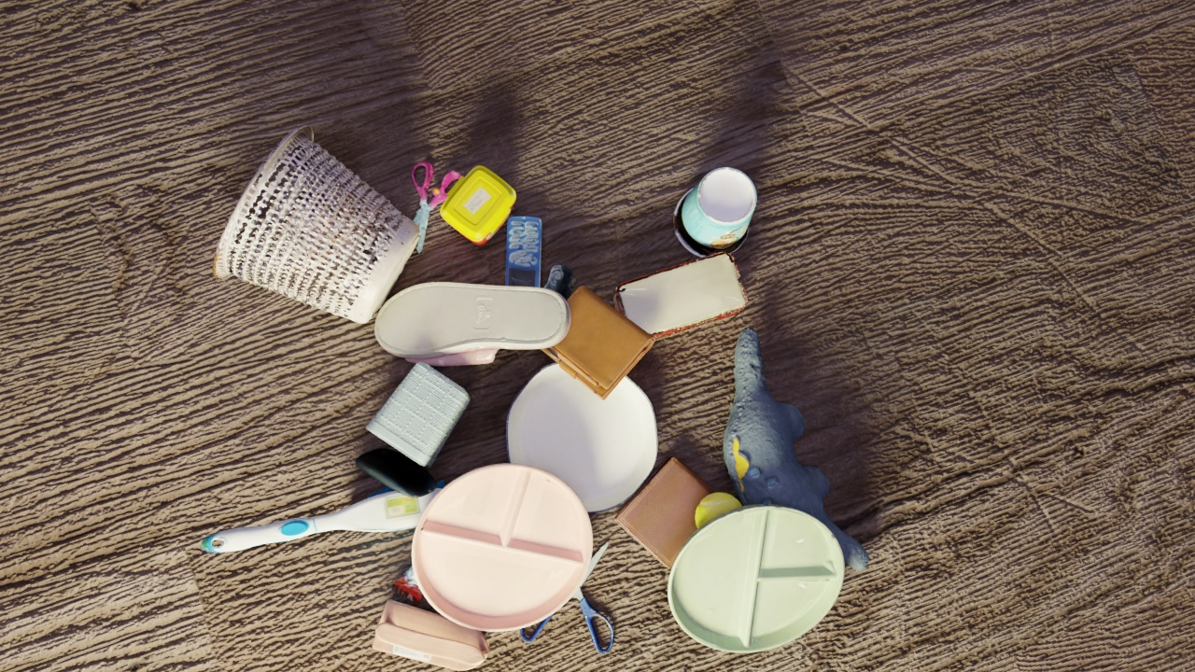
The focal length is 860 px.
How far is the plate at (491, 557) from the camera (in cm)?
109.2
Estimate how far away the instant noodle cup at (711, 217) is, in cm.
116.1
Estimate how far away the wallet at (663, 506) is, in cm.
115.1
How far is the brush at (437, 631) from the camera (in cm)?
109.8
